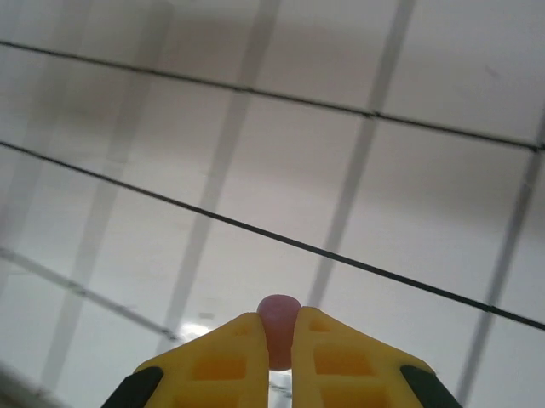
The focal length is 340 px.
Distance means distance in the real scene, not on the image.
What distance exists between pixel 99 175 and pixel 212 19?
16.6cm

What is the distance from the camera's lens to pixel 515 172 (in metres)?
0.200

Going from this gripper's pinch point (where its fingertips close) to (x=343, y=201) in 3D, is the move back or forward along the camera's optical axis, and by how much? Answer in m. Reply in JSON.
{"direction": "forward", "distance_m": 0.137}

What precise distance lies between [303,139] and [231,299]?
128 mm

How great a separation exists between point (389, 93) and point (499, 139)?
0.073 m

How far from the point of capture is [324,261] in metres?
0.230

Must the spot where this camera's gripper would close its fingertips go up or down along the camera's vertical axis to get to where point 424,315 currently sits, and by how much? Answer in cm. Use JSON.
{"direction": "down", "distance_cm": 3.3}

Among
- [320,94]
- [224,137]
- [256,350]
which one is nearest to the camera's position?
[256,350]

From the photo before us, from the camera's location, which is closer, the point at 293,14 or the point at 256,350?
the point at 256,350

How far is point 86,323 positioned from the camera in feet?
0.942

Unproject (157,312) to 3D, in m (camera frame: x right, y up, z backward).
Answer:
(-0.091, -0.084, -0.266)

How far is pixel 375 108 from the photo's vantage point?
22.8 centimetres

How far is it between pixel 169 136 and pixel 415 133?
0.188 m

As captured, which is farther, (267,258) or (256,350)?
(267,258)

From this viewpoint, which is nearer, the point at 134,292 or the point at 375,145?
the point at 375,145

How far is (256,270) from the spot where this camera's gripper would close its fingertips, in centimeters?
15.2

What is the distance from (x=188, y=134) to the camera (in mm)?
271

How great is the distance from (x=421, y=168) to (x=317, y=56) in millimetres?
110

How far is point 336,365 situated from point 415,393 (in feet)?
0.064

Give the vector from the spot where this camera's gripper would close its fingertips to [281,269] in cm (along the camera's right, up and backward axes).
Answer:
(0.4, -1.0, -14.6)

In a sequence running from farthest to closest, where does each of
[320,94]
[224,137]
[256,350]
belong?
[224,137] > [320,94] > [256,350]

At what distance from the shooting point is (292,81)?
248mm

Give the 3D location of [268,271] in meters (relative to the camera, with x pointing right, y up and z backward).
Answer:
(-0.003, -0.046, -0.242)

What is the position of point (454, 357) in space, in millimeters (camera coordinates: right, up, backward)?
(110, -91, -202)

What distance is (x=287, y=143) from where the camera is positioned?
245 millimetres

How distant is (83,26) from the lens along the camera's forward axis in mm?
316

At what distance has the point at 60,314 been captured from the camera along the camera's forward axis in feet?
0.974
